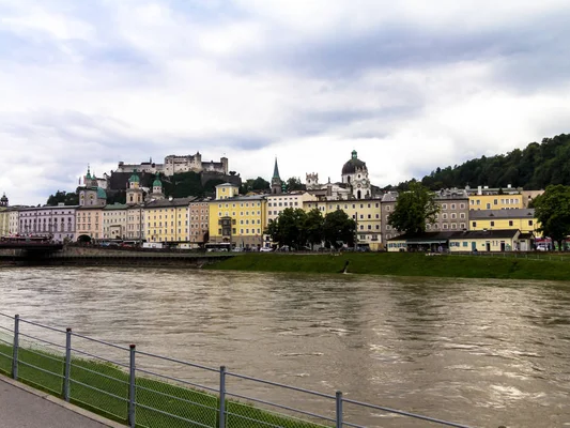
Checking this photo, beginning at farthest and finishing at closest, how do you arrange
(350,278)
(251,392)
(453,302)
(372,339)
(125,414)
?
(350,278)
(453,302)
(372,339)
(251,392)
(125,414)

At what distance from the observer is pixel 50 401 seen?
10.6 m

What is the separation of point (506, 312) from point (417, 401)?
2056 cm

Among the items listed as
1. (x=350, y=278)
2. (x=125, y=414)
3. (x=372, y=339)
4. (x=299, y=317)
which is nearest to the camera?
(x=125, y=414)

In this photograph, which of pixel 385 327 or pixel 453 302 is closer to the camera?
pixel 385 327

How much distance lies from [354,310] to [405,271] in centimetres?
3777

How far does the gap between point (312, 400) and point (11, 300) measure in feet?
113

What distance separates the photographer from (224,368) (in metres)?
8.07

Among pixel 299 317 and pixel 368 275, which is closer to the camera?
pixel 299 317

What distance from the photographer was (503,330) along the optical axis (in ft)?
90.2

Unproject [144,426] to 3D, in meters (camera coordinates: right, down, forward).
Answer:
(-2.46, 3.73, 9.75)

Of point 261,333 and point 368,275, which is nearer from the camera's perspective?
point 261,333

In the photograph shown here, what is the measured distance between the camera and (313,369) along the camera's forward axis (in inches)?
750

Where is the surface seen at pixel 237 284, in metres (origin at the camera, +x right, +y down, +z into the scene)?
(-4.98, 7.41, 58.89)

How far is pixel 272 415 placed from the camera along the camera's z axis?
12.3 m

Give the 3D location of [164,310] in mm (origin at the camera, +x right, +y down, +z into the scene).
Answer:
(-7655, 6136, 35222)

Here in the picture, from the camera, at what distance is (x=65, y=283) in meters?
62.1

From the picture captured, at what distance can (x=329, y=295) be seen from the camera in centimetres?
4456

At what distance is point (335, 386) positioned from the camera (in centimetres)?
1685

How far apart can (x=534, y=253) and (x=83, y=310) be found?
59423mm

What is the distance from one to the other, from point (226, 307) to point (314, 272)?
42.6 metres

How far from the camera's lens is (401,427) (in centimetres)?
1359

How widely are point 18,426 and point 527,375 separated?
15.6m
